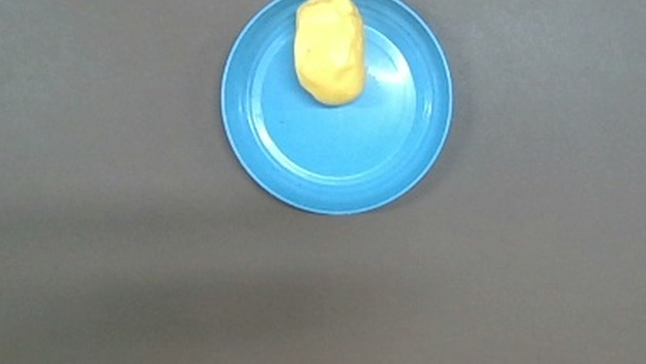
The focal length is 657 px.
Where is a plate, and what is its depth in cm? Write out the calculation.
Pixel: (382, 139)
Endpoints: (220, 98), (452, 98)
Size in the image = 452 - 220 = 232 px
Actual size ≈ 19.9 cm
Distance = focal length * actual size / size in the image = 657 * 19.9 / 232 = 56.4 cm
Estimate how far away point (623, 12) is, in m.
0.58
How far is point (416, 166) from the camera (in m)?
0.57
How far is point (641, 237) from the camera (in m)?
0.59
